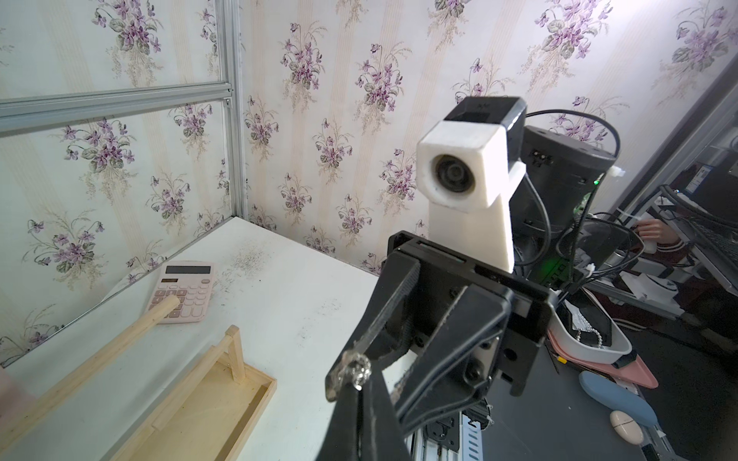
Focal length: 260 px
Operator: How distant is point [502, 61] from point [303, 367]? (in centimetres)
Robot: Estimated: 74.5 centimetres.
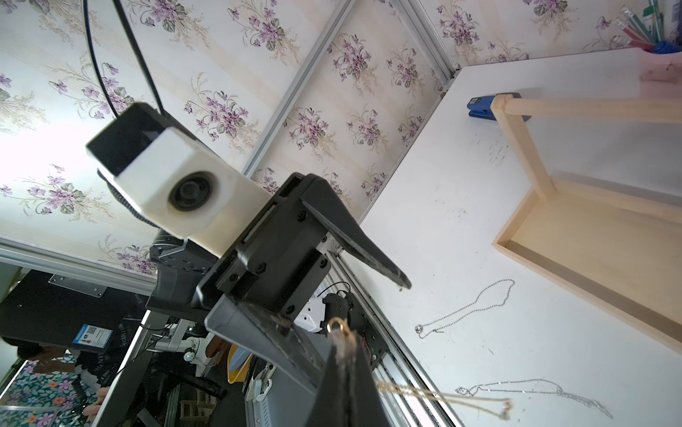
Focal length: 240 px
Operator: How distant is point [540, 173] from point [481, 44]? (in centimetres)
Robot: Estimated: 47.3 centimetres.
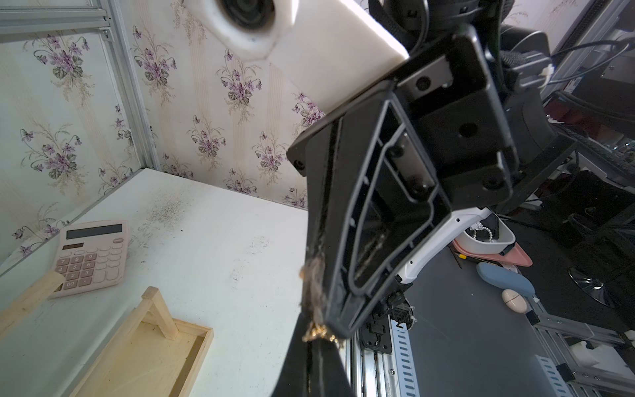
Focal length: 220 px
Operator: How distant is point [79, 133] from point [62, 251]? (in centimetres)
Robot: Estimated: 27.6 centimetres.
